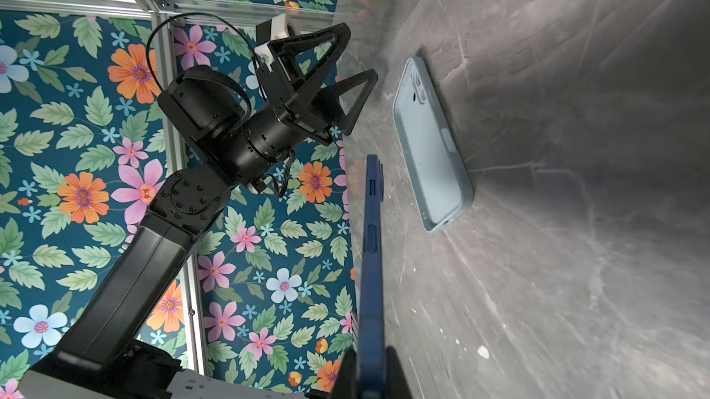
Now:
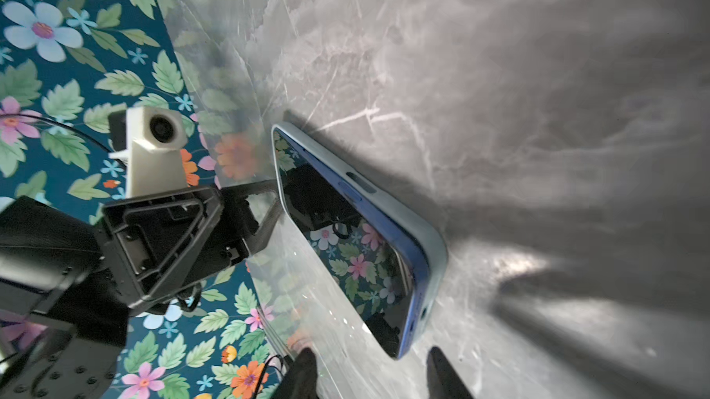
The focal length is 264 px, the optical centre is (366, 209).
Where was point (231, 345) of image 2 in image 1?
[325, 338]
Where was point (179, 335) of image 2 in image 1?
[291, 315]
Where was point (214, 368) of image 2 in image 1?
[308, 353]
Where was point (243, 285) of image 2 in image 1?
[344, 289]
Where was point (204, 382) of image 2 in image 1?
[299, 363]
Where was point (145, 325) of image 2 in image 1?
[272, 297]
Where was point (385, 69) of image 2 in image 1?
[560, 135]
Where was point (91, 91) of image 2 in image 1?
hidden
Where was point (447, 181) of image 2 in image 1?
[610, 231]
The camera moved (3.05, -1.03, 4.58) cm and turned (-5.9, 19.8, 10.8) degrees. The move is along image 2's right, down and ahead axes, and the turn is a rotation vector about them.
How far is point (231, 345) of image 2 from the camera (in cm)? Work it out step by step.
In image 1: (325, 338)
Lens distortion: small, but non-square pixels can throw off triangulation
Depth by eye ≈ 65.8 cm
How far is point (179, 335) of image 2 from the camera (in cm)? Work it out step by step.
In image 1: (291, 315)
Lens distortion: small, but non-square pixels can throw off triangulation
Depth by eye ≈ 59.4 cm
